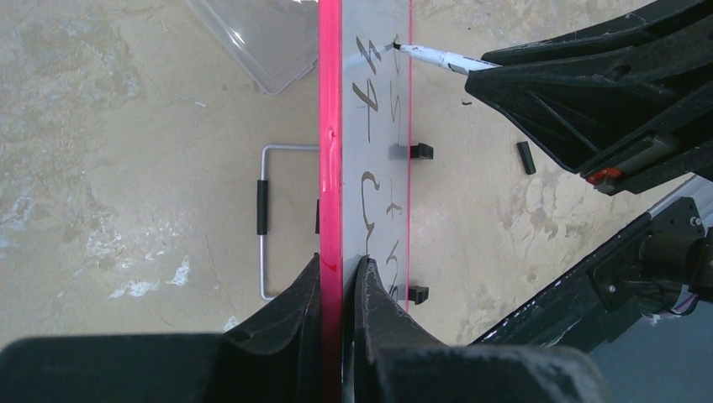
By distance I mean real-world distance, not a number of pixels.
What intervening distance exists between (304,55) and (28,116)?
0.238 meters

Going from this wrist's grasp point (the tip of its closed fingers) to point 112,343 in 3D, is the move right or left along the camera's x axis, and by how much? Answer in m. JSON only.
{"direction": "left", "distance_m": 0.016}

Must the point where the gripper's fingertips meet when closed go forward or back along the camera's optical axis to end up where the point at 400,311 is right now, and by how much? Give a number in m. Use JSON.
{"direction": "back", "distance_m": 0.057}

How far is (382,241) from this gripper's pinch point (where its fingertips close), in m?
0.050

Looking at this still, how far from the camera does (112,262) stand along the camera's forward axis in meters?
0.319

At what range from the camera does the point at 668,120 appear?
0.478ft

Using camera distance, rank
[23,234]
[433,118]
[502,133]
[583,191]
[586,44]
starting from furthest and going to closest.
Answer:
[583,191], [502,133], [433,118], [23,234], [586,44]

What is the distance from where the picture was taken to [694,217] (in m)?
0.518

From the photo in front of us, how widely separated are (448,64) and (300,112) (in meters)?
0.182

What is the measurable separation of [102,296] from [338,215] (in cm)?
32.0

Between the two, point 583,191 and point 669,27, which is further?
point 583,191

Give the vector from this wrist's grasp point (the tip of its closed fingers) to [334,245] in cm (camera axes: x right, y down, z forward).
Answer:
(0.0, -1.2, -4.2)

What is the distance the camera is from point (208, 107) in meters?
0.332

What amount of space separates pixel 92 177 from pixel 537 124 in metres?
0.351

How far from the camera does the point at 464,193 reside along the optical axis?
415 millimetres

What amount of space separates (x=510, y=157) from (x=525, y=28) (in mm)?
152

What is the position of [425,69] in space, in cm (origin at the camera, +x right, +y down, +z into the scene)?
(6.8, -14.7, 39.0)

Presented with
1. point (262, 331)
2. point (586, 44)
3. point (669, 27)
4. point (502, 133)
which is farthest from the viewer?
point (502, 133)

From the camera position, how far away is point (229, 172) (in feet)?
1.120

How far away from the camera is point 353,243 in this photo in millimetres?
123

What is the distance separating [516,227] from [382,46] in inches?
12.91

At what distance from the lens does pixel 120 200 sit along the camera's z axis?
1.042ft

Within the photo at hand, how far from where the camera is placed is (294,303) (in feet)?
0.309

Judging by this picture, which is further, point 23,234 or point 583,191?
point 583,191

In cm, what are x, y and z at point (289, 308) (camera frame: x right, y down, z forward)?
(-1.8, 2.6, 9.1)

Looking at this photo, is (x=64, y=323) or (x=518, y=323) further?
(x=518, y=323)

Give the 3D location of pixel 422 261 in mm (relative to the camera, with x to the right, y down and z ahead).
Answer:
(68, 64, 406)
